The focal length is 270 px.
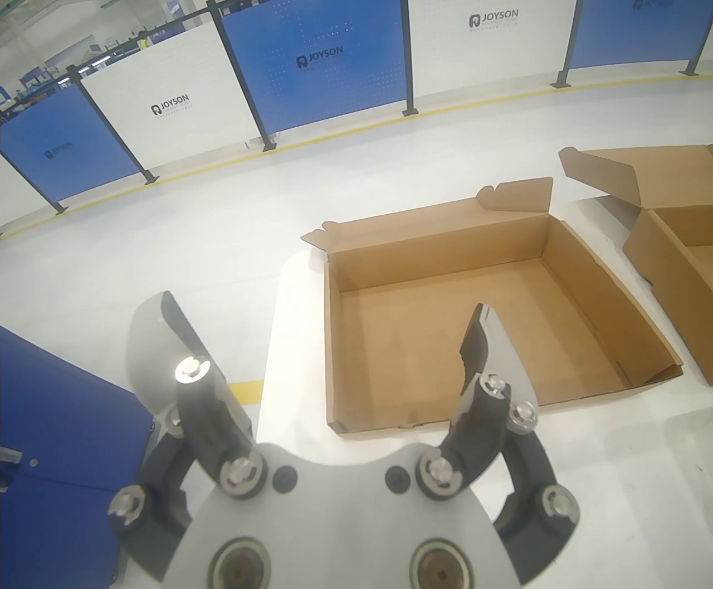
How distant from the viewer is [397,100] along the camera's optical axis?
2563 millimetres

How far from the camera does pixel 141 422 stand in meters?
1.007

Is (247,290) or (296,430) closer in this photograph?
(296,430)

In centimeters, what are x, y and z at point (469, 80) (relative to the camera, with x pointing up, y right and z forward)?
(206.2, 118.5, 244.3)

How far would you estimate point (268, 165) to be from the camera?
2.517m

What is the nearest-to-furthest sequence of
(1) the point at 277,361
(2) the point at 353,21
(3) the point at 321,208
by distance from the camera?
(1) the point at 277,361 → (3) the point at 321,208 → (2) the point at 353,21

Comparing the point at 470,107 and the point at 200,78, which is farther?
the point at 470,107

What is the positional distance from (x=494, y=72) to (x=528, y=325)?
10.561 feet

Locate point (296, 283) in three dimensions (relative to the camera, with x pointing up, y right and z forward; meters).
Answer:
(0.020, -0.083, 0.450)

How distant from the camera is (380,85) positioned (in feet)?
7.997

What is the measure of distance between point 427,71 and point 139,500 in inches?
127.66

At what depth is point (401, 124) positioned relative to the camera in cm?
250.1

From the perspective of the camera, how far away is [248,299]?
148.6 cm

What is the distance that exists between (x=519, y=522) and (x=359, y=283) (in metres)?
0.352

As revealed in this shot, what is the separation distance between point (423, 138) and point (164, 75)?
7.741 ft

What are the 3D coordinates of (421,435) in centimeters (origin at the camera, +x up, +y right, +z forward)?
(-14.8, 8.0, 27.6)

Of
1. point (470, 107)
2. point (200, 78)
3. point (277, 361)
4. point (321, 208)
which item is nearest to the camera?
point (277, 361)

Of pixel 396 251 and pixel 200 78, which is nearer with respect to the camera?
pixel 396 251

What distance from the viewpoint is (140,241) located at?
84.43 inches

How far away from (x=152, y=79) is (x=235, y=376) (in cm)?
279.5

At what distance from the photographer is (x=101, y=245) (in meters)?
2.258

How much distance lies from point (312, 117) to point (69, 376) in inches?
110.58

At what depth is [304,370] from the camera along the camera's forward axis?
1.136 ft
